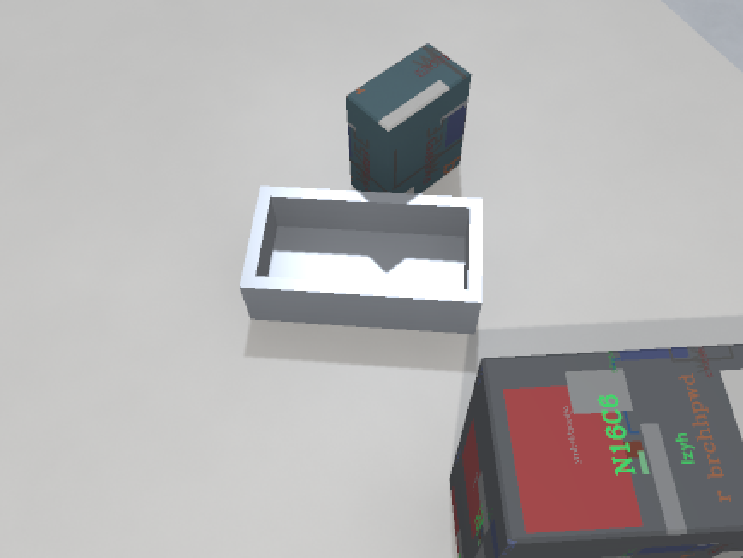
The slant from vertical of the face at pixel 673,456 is 90°.
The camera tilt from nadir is 31°.
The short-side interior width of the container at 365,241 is 3.5 centimeters.
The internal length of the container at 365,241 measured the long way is 7.5 centimeters.
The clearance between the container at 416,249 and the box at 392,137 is 0.5 centimeters.
